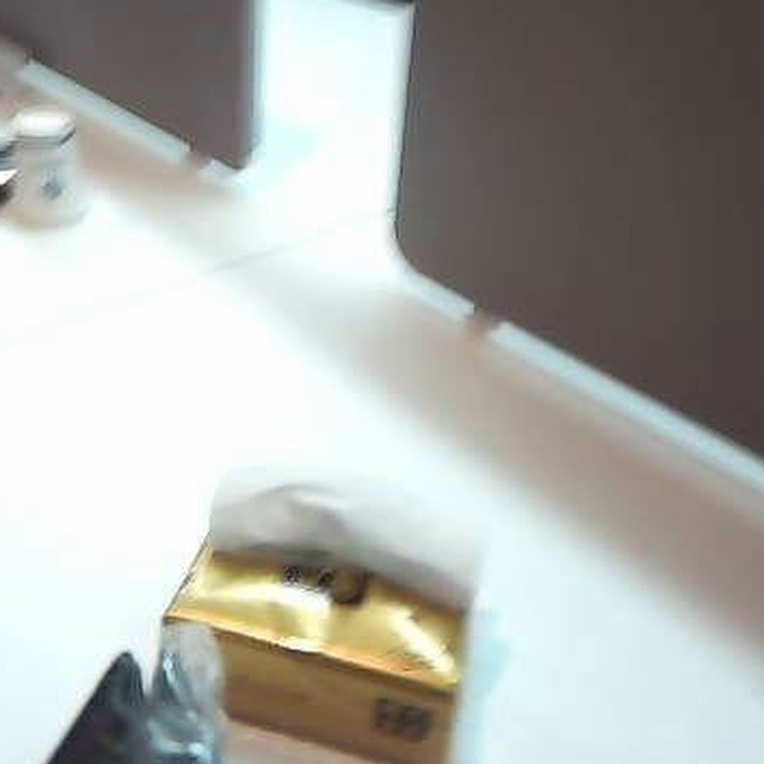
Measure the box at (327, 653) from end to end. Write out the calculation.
Physical size ≈ 13.0 cm
Opposite edges: (169, 606), (459, 693)
Size in the image = √((459 − 169)² + (693 − 606)²) = 303 px
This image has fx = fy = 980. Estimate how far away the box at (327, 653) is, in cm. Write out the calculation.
Depth = focal length × physical size / size in the image = 980 × 13.0 / 303 = 42.0 cm
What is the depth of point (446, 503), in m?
0.597
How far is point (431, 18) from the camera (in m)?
0.698
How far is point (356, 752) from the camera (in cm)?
44.6
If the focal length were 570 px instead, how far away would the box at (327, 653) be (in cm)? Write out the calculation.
Depth = focal length × physical size / size in the image = 570 × 13.0 / 303 = 24.5 cm
